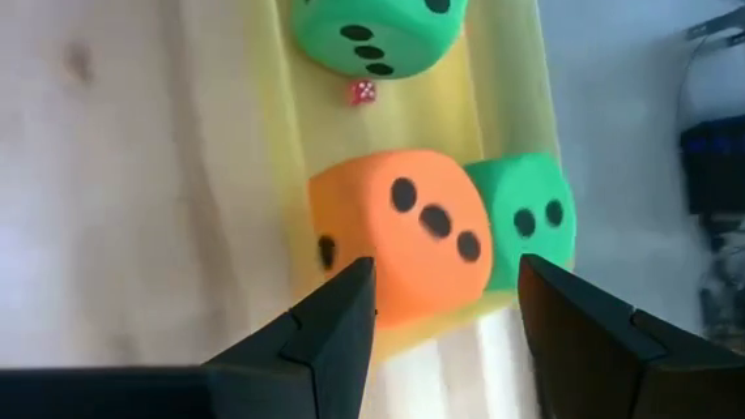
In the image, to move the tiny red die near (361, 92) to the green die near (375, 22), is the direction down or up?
Up

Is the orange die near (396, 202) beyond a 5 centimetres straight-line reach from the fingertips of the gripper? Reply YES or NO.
YES

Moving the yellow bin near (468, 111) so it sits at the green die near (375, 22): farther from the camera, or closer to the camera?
Closer

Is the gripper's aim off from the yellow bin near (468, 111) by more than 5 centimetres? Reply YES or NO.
NO

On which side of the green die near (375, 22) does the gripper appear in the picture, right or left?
Right

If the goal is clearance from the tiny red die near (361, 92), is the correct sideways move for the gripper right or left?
Right

